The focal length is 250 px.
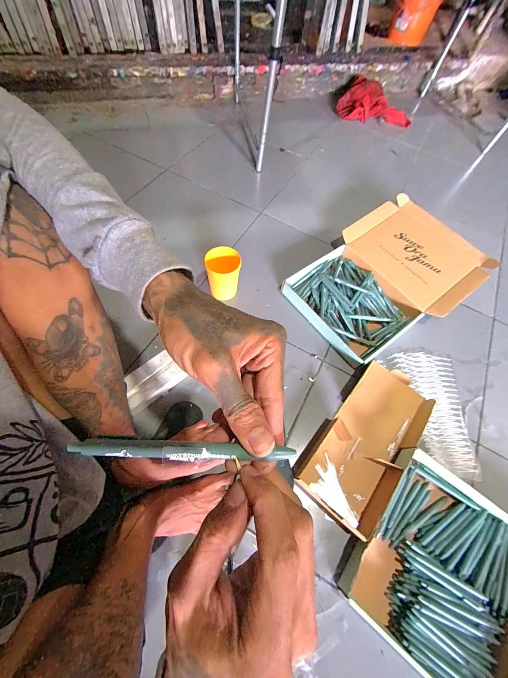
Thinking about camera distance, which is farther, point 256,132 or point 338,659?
point 256,132

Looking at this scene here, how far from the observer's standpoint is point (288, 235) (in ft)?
2.697

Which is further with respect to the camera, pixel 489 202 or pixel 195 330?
pixel 489 202

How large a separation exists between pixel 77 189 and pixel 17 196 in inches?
2.14

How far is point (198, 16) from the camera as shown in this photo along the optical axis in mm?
993

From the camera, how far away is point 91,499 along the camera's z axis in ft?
1.143

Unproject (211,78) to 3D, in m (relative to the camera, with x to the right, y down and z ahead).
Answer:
(-0.179, -1.097, 1.067)

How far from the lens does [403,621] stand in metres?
0.425

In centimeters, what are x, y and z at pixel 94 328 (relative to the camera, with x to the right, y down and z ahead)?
(-18.1, -1.2, 28.7)

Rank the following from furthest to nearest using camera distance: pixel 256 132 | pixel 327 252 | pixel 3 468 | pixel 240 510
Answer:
pixel 256 132, pixel 327 252, pixel 3 468, pixel 240 510

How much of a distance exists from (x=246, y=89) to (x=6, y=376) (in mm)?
1466

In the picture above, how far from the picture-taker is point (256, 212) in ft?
2.850

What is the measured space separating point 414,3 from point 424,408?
69.83 inches

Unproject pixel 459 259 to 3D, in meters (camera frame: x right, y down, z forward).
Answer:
(0.589, -0.228, 0.726)

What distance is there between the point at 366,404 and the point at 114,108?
1.530 metres

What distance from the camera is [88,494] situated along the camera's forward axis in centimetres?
34.7

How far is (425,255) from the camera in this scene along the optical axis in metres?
0.744

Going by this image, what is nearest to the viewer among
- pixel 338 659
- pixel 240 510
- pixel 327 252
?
pixel 240 510

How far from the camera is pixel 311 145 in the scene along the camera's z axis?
106.1 centimetres

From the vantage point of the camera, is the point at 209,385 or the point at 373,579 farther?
the point at 373,579

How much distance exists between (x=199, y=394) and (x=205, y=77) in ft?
4.327

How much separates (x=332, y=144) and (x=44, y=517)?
140.8 centimetres

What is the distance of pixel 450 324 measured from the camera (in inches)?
28.59
